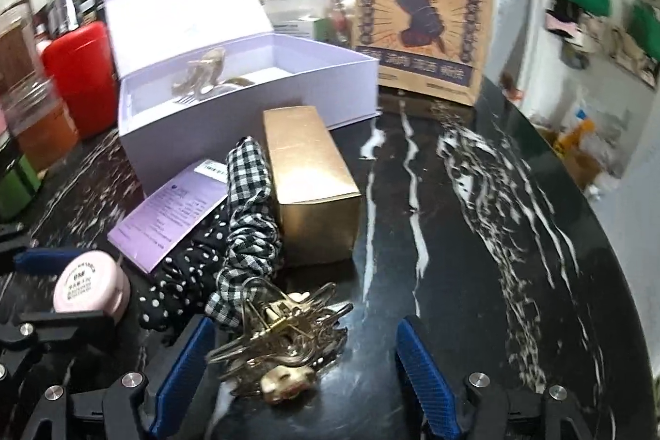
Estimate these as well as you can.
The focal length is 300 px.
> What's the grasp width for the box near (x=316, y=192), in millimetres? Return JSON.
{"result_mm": 35}
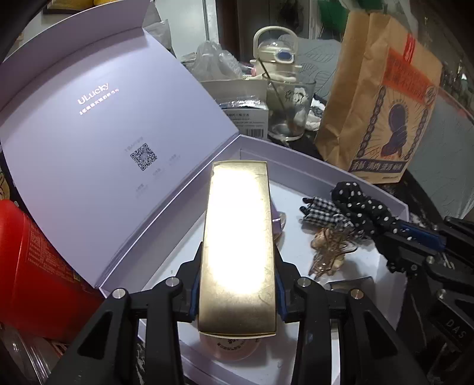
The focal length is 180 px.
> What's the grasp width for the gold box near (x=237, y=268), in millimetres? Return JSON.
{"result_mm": 34}
